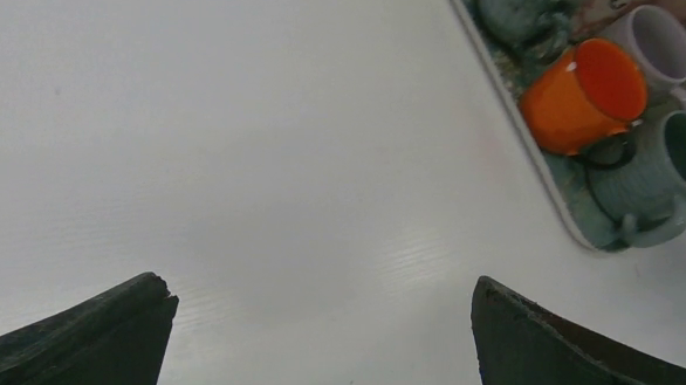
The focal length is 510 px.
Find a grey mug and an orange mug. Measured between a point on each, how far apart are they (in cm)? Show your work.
Grey mug: pixel (673, 177), depth ~ 46.1 cm
Orange mug: pixel (584, 98), depth ~ 45.3 cm
Difference in the image plane ~ 11.1 cm
Depth difference = 46.1 - 45.3 = 0.8 cm
Total distance = sqrt(difference in the image plane**2 + depth difference**2) = sqrt(11.1**2 + 0.8**2) = 11.1 cm
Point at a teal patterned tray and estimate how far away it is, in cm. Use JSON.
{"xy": [591, 227], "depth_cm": 52.0}
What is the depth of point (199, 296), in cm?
36.8
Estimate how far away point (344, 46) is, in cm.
48.3
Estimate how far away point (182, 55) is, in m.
0.42
